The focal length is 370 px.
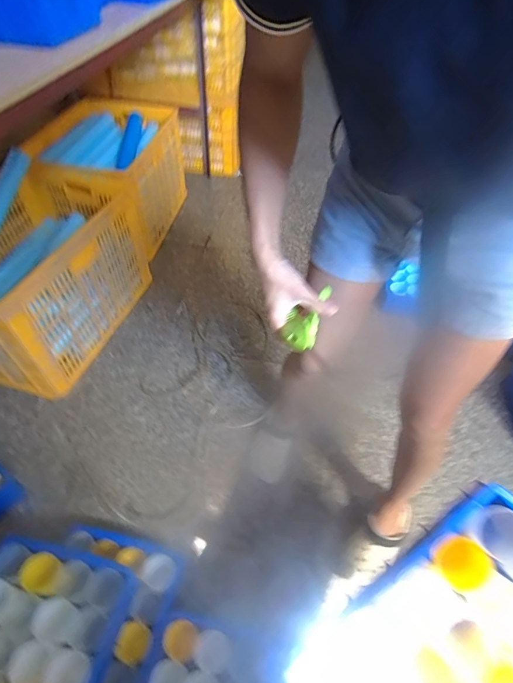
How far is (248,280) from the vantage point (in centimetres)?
151.0

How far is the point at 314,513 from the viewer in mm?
933

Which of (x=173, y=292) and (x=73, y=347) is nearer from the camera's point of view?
(x=73, y=347)

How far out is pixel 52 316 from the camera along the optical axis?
1.023 meters

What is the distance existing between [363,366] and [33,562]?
96.4 centimetres

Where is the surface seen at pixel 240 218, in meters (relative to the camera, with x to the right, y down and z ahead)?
(-0.076, -0.574, 1.744)

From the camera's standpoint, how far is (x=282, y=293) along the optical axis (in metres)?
0.489

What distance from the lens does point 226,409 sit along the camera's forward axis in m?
1.119

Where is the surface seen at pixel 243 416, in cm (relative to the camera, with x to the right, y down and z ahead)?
(-4.1, 23.1, 110.5)

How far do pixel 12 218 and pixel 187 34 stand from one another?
105.5cm

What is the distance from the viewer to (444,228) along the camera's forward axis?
42.3 centimetres

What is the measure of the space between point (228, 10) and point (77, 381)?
1.512m

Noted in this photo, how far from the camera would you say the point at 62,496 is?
0.941 meters

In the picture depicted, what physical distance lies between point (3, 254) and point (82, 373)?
498 mm

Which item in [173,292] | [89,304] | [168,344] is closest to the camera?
[89,304]

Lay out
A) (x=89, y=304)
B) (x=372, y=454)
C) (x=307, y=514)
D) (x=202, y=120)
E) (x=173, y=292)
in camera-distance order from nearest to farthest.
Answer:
(x=307, y=514) → (x=372, y=454) → (x=89, y=304) → (x=173, y=292) → (x=202, y=120)

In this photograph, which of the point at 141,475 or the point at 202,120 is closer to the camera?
the point at 141,475

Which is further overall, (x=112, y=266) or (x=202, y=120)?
(x=202, y=120)

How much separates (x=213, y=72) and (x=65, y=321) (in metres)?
1.309

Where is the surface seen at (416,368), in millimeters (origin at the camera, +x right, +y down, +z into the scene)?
(534, 94, 1210)

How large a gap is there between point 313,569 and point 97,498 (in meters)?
0.580

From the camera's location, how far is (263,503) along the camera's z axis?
949mm

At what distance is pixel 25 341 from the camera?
3.169 feet
